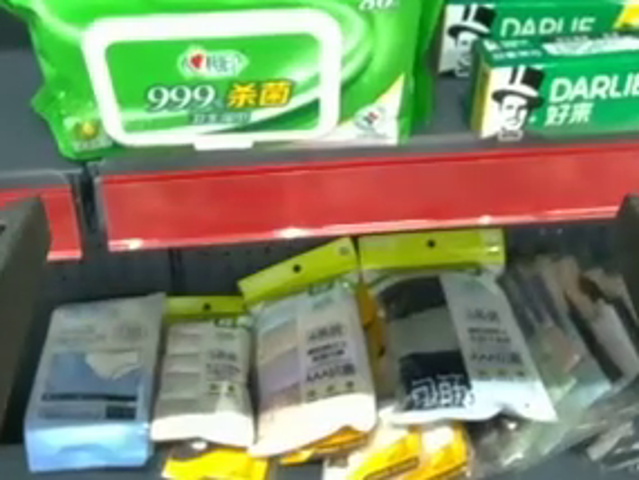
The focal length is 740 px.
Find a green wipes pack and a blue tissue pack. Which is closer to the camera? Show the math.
Green wipes pack: at (232, 34), depth ≈ 32.4 cm
Blue tissue pack: at (90, 400), depth ≈ 72.6 cm
Comparison: 32.4 < 72.6
Answer: green wipes pack
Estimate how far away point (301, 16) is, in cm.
32.2
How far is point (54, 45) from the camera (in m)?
0.331
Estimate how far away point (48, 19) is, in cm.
32.2
